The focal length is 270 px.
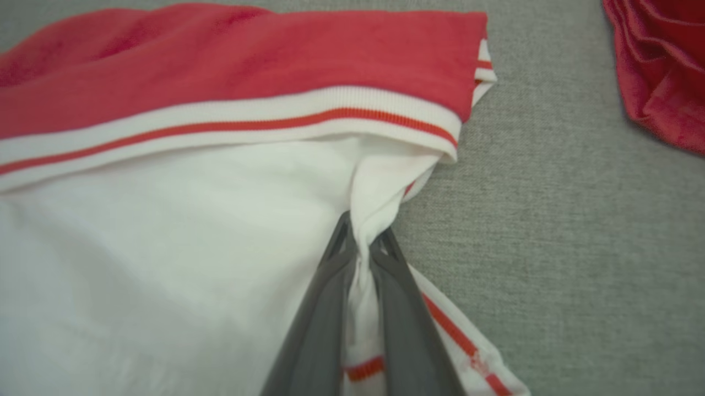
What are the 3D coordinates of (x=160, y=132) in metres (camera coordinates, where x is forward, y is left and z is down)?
(0.095, 0.069, -0.023)

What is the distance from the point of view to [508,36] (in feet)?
0.404

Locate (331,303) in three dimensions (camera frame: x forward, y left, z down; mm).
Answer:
(65, 6, 25)

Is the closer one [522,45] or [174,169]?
[174,169]

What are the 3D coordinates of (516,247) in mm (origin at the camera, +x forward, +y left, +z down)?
(95, -57, 17)

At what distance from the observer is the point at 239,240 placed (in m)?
0.093

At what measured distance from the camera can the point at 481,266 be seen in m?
0.094

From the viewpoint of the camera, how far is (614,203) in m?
0.098

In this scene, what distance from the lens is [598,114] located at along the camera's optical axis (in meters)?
0.109

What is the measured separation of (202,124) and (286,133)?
0.100 ft

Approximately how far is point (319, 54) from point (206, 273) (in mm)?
89

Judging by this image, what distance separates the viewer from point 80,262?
94 millimetres

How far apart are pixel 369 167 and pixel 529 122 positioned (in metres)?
0.070

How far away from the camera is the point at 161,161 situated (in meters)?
0.097

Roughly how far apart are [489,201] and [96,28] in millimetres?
177

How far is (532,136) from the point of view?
0.107 m

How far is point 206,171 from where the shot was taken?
0.314 ft

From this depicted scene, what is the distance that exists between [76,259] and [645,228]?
0.679 ft

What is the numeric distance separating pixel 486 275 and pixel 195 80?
12.7cm
